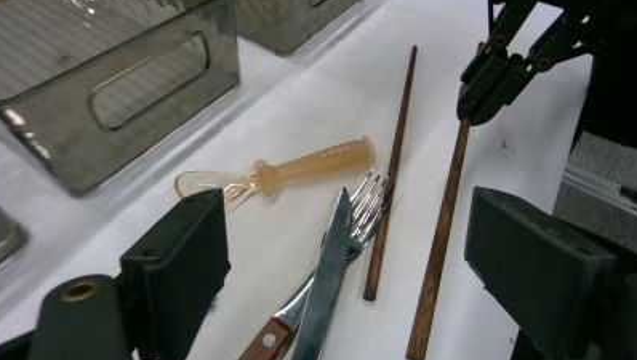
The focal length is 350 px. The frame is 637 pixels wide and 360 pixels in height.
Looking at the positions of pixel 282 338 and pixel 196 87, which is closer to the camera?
pixel 282 338

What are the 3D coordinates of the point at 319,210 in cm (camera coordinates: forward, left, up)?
(22.1, 0.0, -1.9)

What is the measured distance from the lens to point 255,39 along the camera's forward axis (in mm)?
318

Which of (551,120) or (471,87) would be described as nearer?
(471,87)

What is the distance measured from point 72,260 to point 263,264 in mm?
104

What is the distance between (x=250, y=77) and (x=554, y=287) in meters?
0.269

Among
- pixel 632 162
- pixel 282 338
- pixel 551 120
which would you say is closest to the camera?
pixel 282 338

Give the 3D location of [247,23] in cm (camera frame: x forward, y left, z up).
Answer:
(30.9, 6.3, 13.9)

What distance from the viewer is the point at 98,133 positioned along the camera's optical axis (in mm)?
196

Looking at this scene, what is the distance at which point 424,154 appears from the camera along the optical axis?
25.7cm

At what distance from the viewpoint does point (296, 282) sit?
0.632 ft

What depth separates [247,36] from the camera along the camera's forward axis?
1.053 ft

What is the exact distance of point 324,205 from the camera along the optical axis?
0.224 m

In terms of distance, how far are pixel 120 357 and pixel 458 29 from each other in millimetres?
409

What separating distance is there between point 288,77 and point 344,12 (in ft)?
0.405

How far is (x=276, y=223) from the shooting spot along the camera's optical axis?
0.700 ft

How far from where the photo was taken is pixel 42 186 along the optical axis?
0.215m

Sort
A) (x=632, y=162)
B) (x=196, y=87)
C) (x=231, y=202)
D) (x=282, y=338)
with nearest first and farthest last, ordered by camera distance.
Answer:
(x=282, y=338) < (x=231, y=202) < (x=196, y=87) < (x=632, y=162)

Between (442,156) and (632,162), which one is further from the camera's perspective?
(632,162)

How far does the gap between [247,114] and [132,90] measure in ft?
0.299

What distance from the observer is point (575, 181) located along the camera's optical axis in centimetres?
108.2

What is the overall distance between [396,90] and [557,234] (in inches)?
9.65

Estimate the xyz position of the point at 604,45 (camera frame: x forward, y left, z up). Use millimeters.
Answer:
(164, -135, 64)
